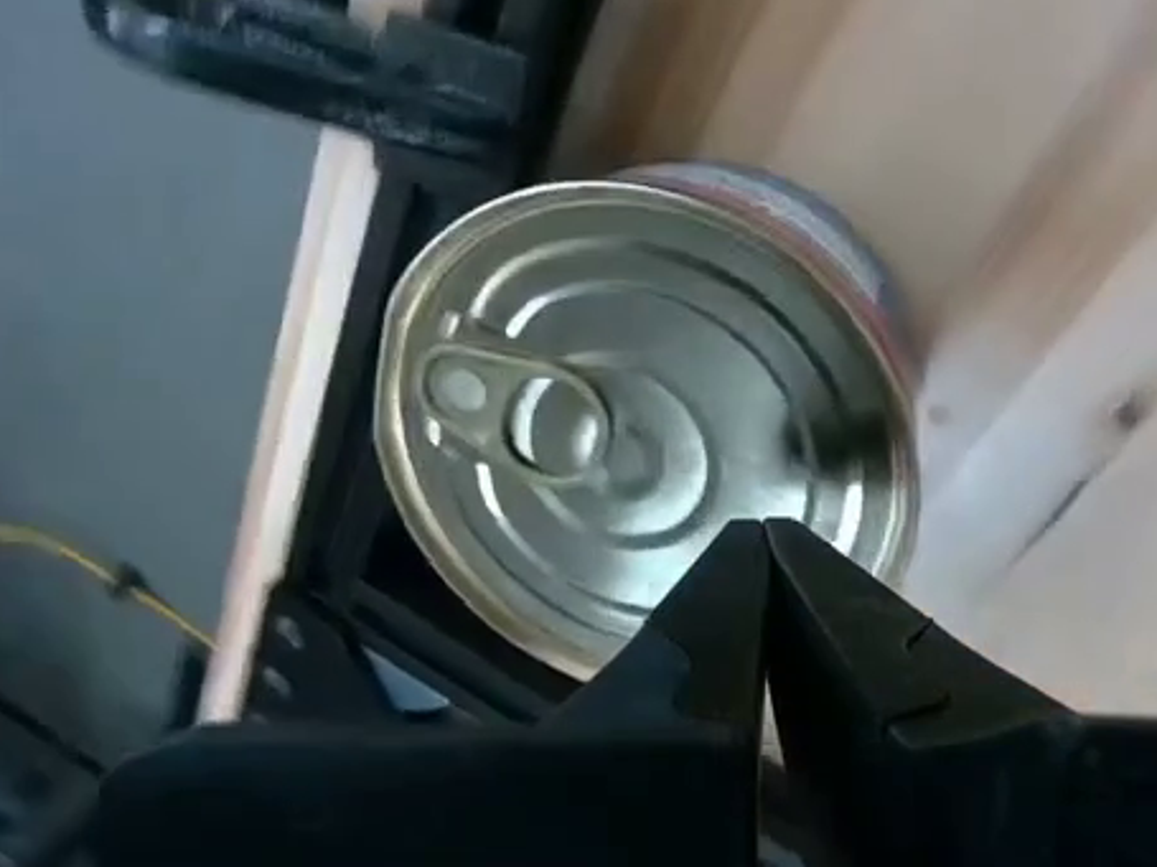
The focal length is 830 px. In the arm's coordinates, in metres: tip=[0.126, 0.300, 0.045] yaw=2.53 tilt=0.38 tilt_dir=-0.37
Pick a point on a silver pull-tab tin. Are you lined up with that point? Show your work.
Silver pull-tab tin: pixel (636, 423)
Where the gripper would land: (804, 495)
Offset right in the image ≈ -0.027 m
Offset up in the image ≈ 0.009 m
Image right, in the arm's axes = (cos(yaw), sin(yaw)) = (cos(2.53), sin(2.53)) = (-0.819, 0.574)
Image up, in the arm's axes = (-sin(yaw), cos(yaw)) = (-0.574, -0.819)
Move = offset right × image right + offset up × image up = -0.027 × (-0.819, 0.574) + 0.009 × (-0.574, -0.819) = (0.017, -0.023) m
Goal = tip + move = (0.126, 0.300) + (0.017, -0.023) = (0.143, 0.277) m
Length of the move = √(0.017² + (-0.023)²) = 0.029 m
Lined up (within 0.02 m)? 0.029 ≥ 0.02, so no
